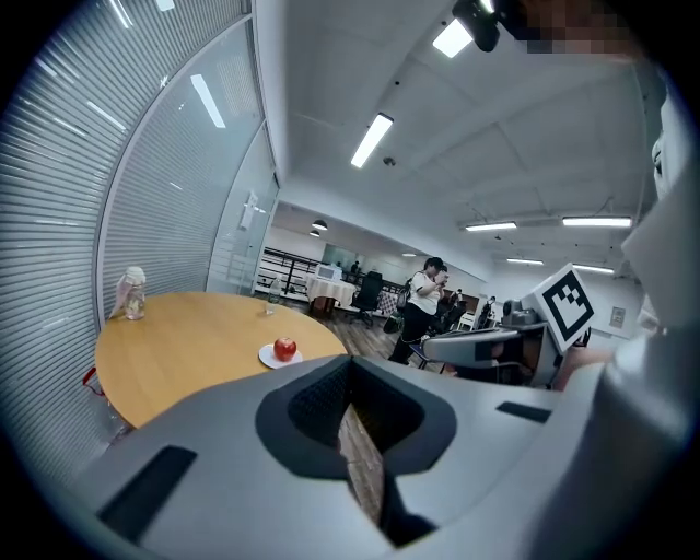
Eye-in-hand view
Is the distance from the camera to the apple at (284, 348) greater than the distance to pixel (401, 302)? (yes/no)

No.

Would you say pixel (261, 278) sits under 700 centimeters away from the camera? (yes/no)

Yes.

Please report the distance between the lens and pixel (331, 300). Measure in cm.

322.1 centimeters.

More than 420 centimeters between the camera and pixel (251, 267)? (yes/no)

No.

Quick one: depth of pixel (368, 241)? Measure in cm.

505.9 centimeters.

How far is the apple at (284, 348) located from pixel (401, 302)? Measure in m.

1.868 meters.

